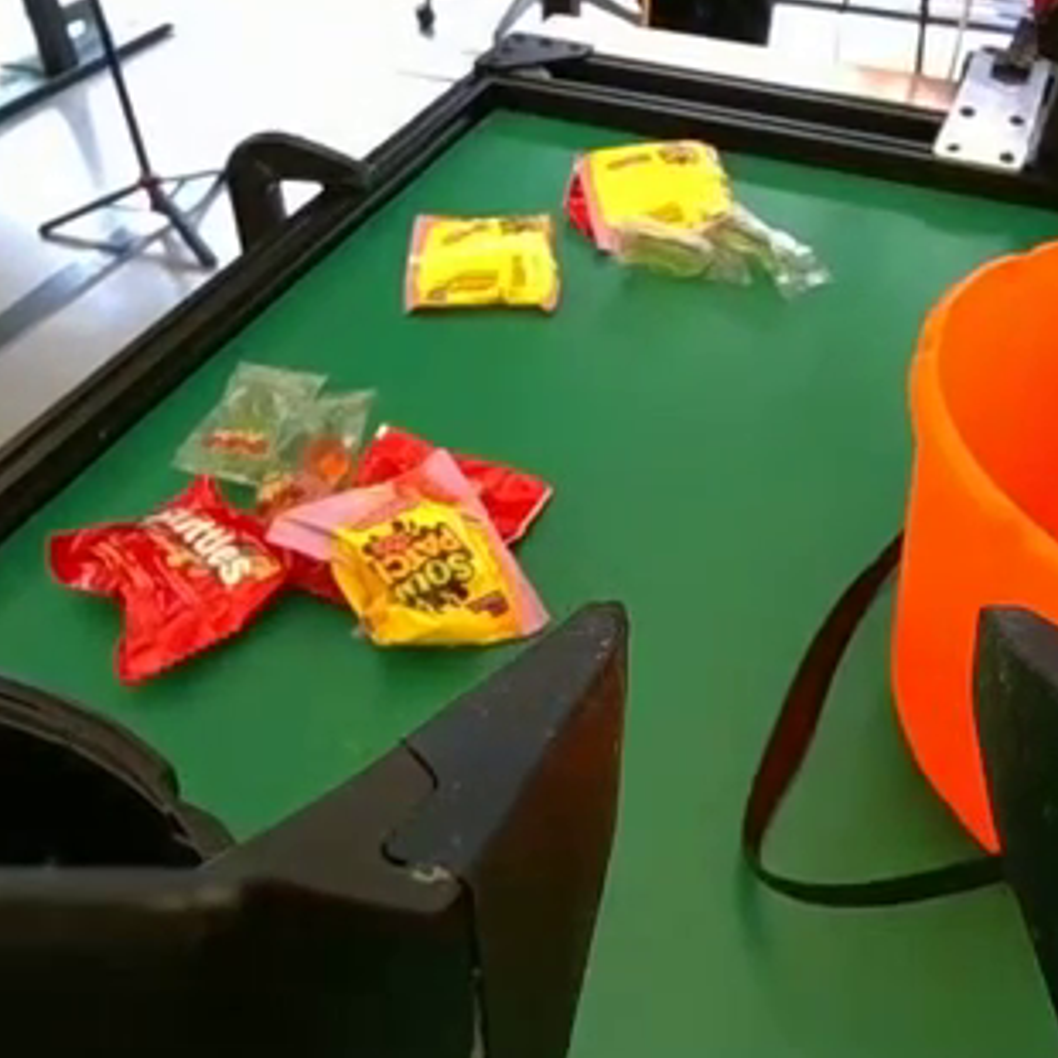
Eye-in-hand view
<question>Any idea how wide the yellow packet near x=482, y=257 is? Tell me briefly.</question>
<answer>Maybe 7.4 cm.</answer>
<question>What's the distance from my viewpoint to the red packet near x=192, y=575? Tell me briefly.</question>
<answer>About 37.5 cm from the camera.</answer>
